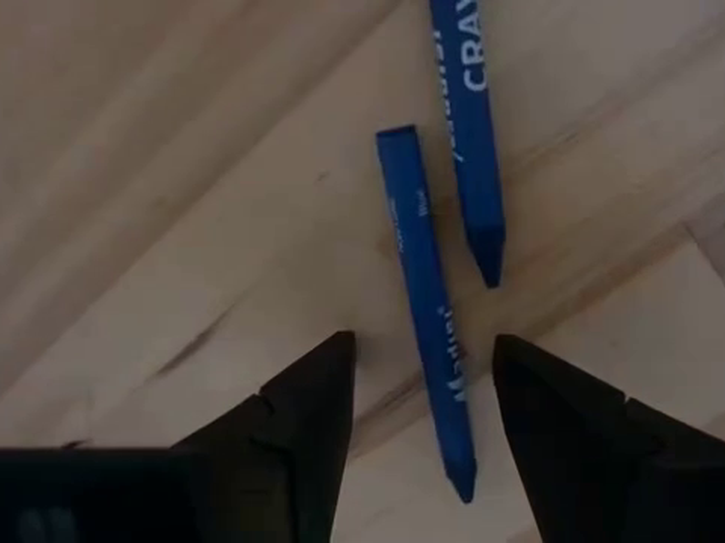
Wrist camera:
Of the two, the spot at pixel 503,270 and the spot at pixel 340,507, the farther is the spot at pixel 340,507.
The Euclidean distance from the spot at pixel 468,480 to the spot at pixel 340,507 measures 35 mm.
As far as I can tell, the spot at pixel 468,480 is 111 mm from the camera.
The range from the camera to the spot at pixel 405,521 is 123 mm.
The estimated depth of the spot at pixel 479,266 from the camera is 96 mm.
The z-distance from the camera to the spot at pixel 101,412 is 119 mm.
